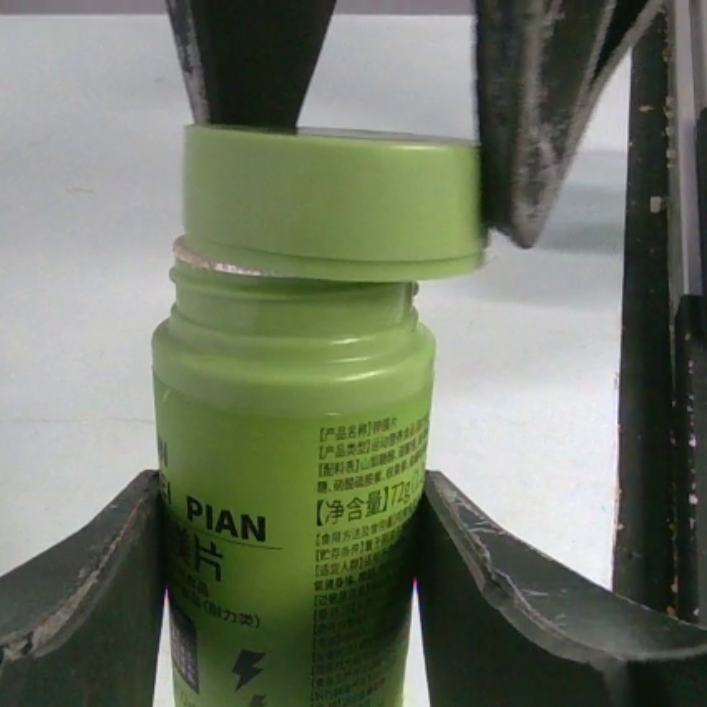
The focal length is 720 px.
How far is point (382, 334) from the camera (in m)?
0.11
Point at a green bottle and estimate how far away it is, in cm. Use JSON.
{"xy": [331, 219], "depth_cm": 9.5}
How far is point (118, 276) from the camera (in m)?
0.48
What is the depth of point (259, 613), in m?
0.12
